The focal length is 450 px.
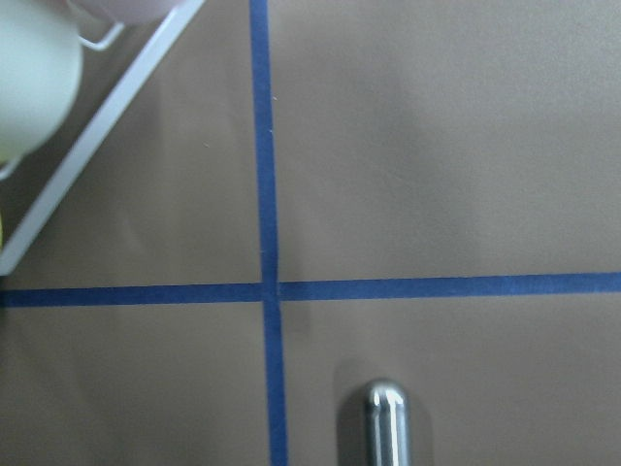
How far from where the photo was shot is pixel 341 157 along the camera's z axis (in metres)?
0.231

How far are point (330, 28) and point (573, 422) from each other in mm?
228

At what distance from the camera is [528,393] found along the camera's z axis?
21.8 cm

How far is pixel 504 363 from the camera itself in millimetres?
219

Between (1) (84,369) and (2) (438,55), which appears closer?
(2) (438,55)

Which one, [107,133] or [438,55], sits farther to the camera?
[107,133]

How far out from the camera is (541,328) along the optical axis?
0.713ft

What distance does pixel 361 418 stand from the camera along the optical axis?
8.92 inches

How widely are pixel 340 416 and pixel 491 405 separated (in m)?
0.074

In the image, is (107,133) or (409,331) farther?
(107,133)

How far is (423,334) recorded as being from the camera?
22.4cm

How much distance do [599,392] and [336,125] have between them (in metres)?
0.182

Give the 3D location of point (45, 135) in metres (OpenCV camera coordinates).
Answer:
(-0.098, -0.037, 0.165)

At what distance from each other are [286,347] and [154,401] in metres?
0.078

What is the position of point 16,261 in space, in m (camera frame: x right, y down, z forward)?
(-0.164, 0.015, 0.251)

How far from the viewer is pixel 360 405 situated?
0.227 m

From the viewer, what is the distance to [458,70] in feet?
0.734

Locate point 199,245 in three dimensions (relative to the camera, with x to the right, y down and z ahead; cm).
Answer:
(-5.9, 0.5, 23.9)

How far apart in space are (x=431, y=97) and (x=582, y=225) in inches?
3.76

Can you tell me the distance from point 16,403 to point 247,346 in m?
0.137

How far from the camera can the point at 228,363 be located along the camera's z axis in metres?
0.237
